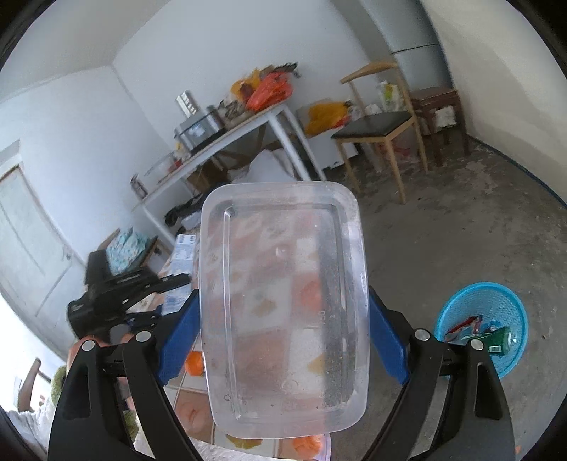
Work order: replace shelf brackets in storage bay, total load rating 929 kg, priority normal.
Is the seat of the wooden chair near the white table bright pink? No, its seat is black.
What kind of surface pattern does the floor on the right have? Speckled grey
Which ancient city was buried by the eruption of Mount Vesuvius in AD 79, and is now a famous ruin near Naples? Pompeii was buried by the eruption of Mount Vesuvius in AD 79.
So how far is the orange at [194, 364] from the wooden chair at [376, 124]? Reply in plain English. Around 120.3 cm.
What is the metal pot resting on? The metal pot is on the white table.
Hey, which is nearer the camera, the spot at pixel [351, 61] or the orange at [194, 364]? Reply in plain English. Closer: the orange at [194, 364]
What's the camera depth reading for the white side table at [248, 128]? Reply in plain English. Somewhere near 93.3 cm.
How far from the camera would you say the wooden chair at [376, 124] is? Reply in plain English. Depth: 95.6 cm.
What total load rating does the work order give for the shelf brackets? The work order gives a total load rating of 929 kg.
